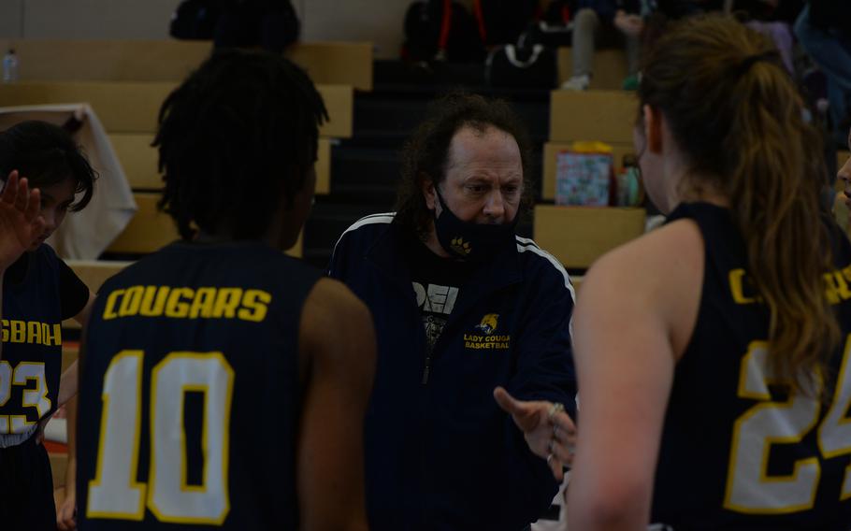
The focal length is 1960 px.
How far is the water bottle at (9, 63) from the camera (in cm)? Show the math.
Opposite edges: (11, 48), (7, 82)
Actual span ≈ 26.0 cm
Span in pixels = √((11 − 7)² + (82 − 48)²) = 34 px
Distance = focal length × actual span ÷ span in pixels = 1960 × 26.0 ÷ 34 = 1498.8 cm
